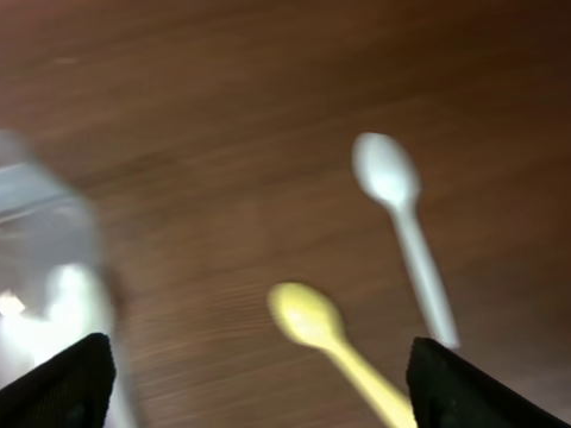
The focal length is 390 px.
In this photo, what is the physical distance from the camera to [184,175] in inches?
12.23

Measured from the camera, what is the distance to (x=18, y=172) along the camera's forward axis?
0.841 feet

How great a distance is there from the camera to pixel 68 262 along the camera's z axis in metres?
0.292

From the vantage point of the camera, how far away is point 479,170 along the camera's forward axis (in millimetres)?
311

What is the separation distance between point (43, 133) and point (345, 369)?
0.313 meters

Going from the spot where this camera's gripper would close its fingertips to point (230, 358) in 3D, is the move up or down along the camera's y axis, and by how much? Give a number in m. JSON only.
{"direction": "down", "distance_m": 0.070}

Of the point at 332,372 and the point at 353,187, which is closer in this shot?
the point at 332,372

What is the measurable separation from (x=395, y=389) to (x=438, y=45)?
0.919 ft

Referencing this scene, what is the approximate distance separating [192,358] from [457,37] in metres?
0.342

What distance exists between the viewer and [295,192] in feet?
1.008

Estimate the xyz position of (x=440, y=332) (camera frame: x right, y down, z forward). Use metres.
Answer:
(0.110, 0.084, 0.281)

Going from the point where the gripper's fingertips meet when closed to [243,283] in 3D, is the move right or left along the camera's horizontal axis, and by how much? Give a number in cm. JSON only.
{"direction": "left", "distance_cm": 2.5}

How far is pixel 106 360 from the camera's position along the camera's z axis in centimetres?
9.0

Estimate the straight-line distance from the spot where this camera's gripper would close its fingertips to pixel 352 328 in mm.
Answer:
201

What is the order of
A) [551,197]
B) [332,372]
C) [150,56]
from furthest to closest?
[150,56] → [551,197] → [332,372]

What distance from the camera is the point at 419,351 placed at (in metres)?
0.092

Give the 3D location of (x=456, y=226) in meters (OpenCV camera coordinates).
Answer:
(0.129, 0.009, 0.300)

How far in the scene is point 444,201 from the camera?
0.305 meters

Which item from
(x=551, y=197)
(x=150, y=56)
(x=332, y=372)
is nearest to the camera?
(x=332, y=372)

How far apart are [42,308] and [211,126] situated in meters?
0.196

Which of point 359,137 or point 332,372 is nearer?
point 332,372

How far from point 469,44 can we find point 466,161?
0.353 ft

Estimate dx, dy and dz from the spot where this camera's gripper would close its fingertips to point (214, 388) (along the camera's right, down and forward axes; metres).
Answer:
(-0.044, 0.090, 0.177)

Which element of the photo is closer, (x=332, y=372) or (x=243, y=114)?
(x=332, y=372)

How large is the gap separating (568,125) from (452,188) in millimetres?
109

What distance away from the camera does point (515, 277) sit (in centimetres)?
29.1

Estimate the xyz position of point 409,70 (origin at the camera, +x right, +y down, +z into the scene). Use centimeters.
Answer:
(10.5, -12.1, 33.3)
